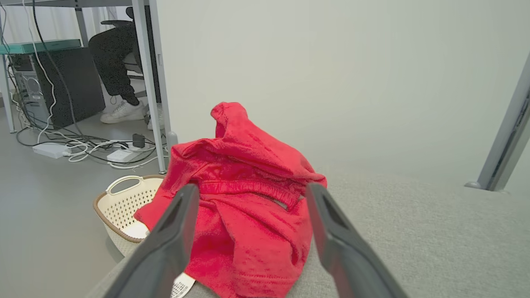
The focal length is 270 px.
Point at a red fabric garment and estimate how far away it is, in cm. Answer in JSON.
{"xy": [251, 173], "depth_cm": 30.8}
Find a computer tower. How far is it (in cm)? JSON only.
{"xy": [73, 61], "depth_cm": 178.6}
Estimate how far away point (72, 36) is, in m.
2.008
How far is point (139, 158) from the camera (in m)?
1.449
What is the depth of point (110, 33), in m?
1.799
